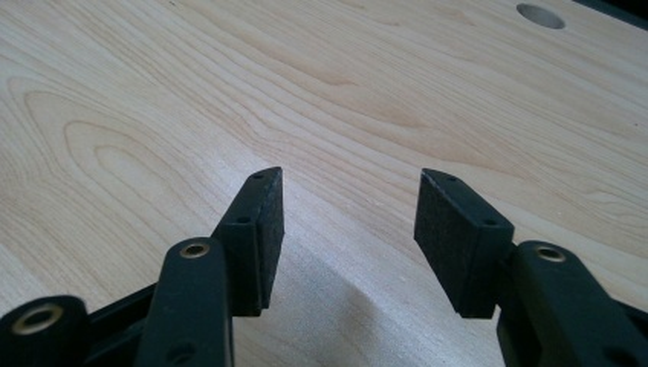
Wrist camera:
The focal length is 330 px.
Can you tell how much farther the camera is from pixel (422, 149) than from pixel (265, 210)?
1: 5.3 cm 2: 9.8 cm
2

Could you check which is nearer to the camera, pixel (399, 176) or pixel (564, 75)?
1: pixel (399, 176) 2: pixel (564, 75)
1

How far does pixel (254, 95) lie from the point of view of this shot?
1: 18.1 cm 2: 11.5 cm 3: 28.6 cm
1

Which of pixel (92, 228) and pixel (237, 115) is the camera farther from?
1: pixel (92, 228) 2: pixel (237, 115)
2

